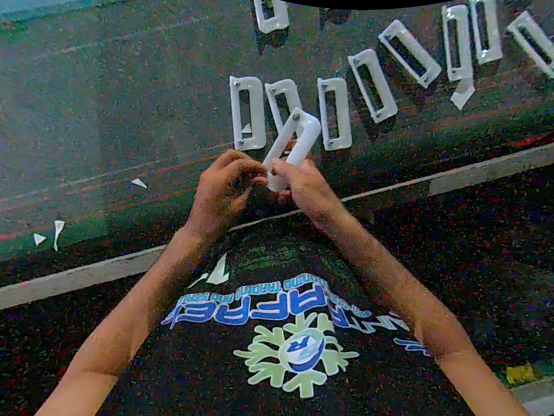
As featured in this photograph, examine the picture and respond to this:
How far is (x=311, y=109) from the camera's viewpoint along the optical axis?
488mm

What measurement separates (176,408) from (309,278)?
0.561ft

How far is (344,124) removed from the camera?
49.7 cm

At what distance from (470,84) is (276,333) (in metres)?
0.53

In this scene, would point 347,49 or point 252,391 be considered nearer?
point 252,391

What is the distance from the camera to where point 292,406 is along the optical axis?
0.765 ft

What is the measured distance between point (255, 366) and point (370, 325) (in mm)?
136

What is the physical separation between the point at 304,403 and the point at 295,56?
500mm

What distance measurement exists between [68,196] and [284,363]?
0.48 metres

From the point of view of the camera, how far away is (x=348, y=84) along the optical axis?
49.0 cm

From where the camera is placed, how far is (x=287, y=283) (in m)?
0.32

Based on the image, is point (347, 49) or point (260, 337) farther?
point (347, 49)

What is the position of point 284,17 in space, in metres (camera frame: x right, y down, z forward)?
(0.013, -0.327, 0.478)

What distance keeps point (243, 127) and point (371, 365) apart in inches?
15.86

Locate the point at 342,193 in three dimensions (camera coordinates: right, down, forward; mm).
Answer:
(118, -27, 503)

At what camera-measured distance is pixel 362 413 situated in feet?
0.73

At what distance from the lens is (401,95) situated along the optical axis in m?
0.49

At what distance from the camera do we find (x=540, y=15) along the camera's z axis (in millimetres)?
481

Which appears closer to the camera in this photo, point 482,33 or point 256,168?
point 256,168

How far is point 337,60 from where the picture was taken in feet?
1.60

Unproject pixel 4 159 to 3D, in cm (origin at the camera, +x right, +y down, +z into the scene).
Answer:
(-43.5, -7.7, 44.3)

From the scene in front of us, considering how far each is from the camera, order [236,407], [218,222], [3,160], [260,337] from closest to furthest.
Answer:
[236,407], [260,337], [218,222], [3,160]

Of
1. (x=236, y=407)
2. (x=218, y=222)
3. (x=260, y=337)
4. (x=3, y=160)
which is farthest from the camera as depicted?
(x=3, y=160)
